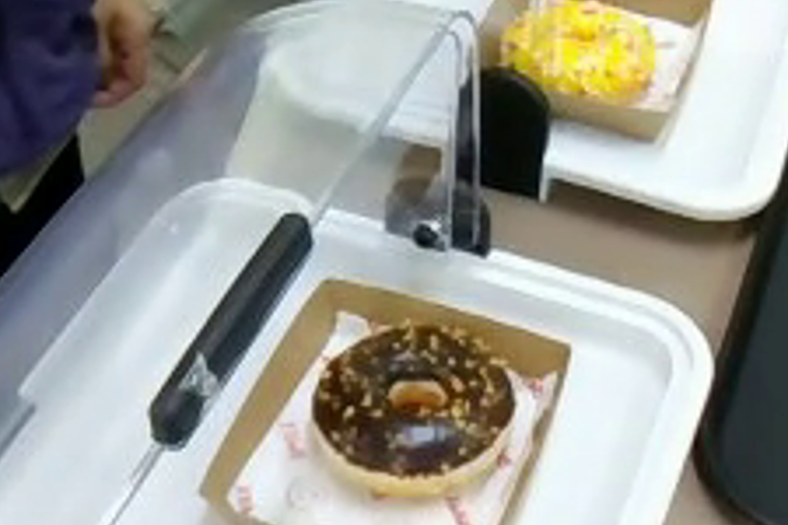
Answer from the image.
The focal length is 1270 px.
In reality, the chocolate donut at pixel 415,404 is 0.091 m wide.
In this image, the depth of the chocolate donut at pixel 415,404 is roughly 0.583 m.
